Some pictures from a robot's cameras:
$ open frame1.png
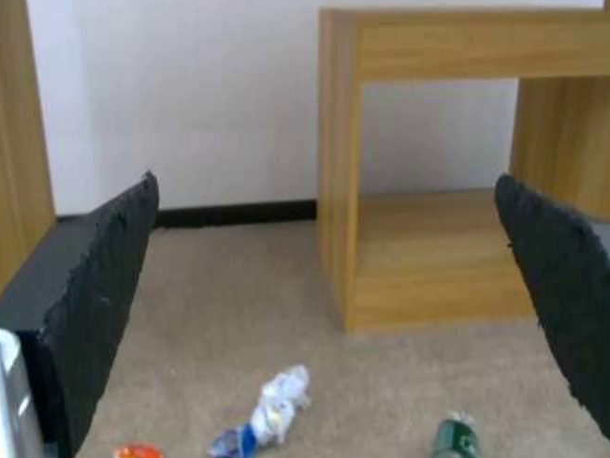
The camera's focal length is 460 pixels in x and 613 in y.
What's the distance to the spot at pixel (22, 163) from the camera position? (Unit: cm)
83.9 cm
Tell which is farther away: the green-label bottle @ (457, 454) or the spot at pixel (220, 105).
The spot at pixel (220, 105)
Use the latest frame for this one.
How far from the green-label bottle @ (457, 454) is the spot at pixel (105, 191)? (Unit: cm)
103.8 cm
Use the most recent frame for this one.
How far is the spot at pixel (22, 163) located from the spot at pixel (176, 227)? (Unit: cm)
49.7 cm
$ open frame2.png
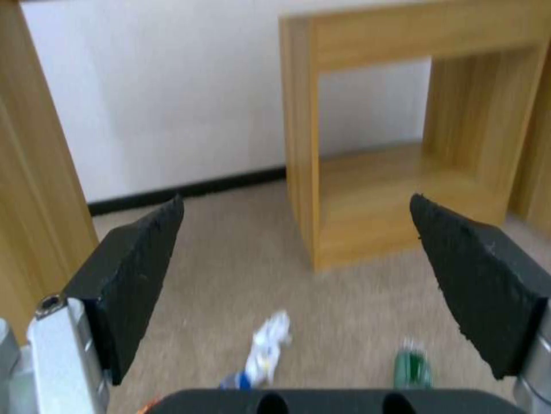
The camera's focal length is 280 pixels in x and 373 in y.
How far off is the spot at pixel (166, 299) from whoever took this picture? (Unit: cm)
71.7 cm
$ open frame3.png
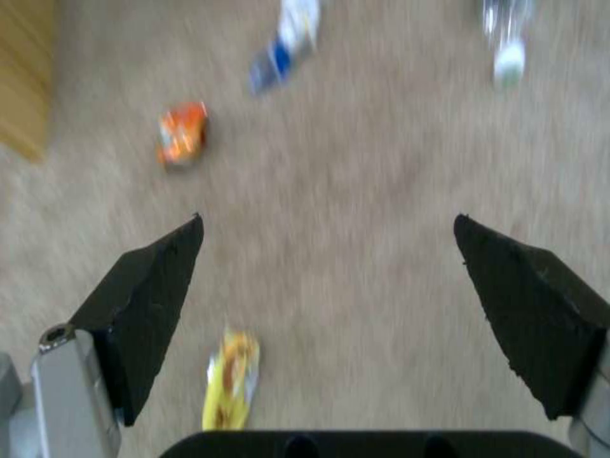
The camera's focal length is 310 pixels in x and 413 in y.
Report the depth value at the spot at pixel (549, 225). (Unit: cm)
31.6 cm
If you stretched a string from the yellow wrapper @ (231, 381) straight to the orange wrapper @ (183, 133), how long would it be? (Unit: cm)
25.5 cm
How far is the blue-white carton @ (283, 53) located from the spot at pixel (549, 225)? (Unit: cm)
36.1 cm
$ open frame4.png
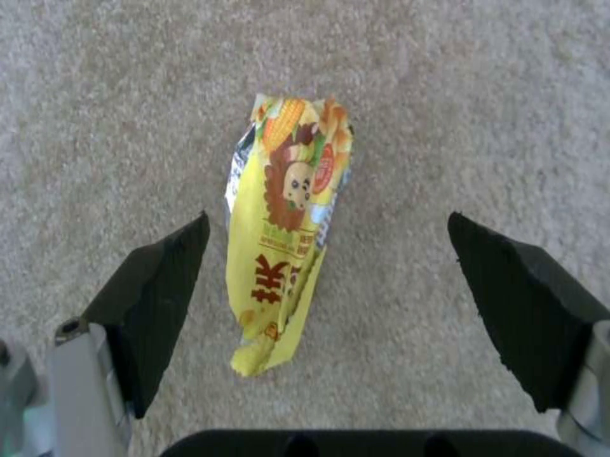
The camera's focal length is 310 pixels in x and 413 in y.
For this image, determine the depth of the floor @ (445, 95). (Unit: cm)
18.0 cm
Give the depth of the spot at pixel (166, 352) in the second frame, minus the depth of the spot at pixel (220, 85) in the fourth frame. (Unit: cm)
41.1 cm
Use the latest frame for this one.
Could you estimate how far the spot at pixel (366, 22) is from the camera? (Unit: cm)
18.4 cm
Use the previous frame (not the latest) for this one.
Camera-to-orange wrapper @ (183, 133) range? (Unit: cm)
41.8 cm
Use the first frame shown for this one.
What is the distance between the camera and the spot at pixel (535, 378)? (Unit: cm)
81.7 cm
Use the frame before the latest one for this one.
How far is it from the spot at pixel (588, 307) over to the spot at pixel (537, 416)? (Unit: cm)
26.7 cm
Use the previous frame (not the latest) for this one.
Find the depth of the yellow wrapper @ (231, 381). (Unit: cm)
32.0 cm
